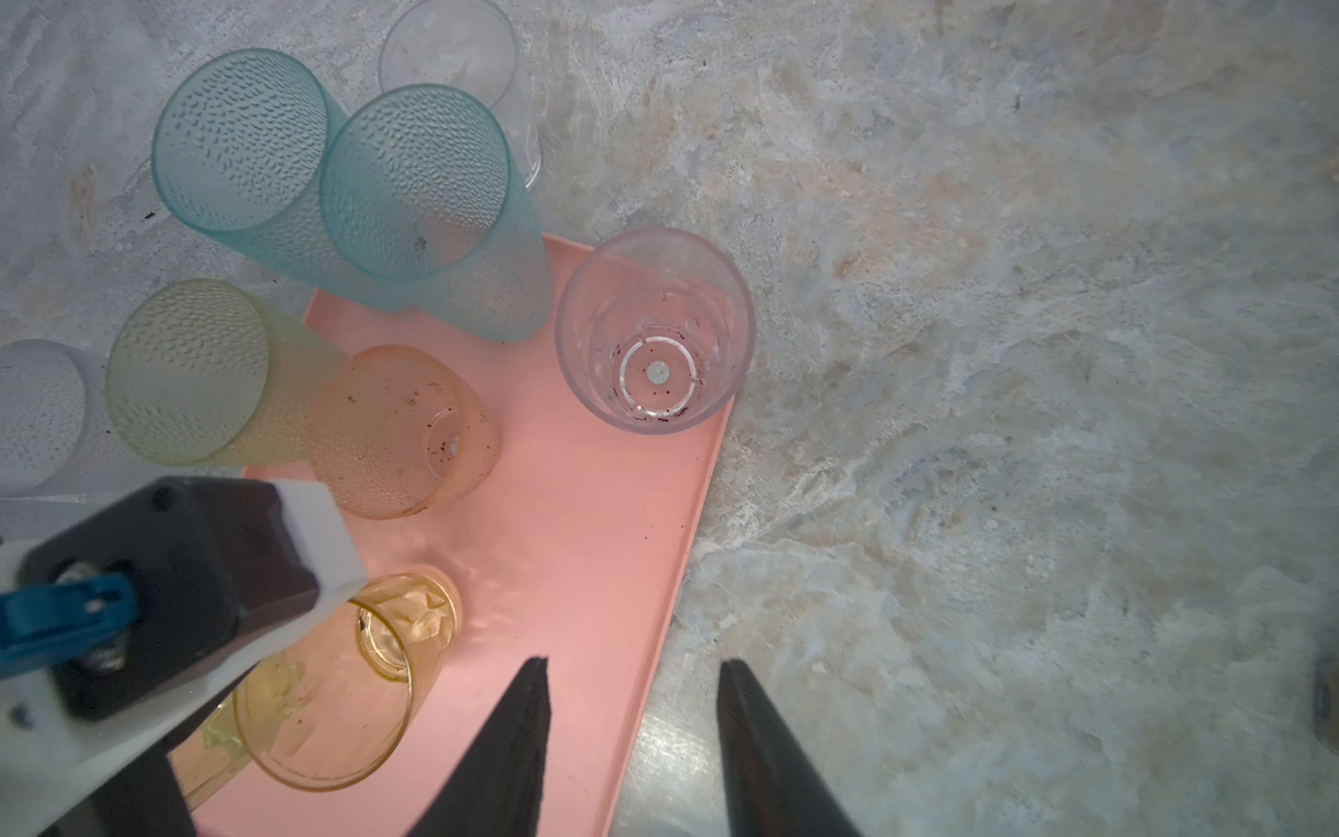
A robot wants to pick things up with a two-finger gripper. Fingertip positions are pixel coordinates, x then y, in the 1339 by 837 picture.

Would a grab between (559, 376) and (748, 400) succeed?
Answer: Yes

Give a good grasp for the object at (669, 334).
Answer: [[559, 375], [748, 400]]

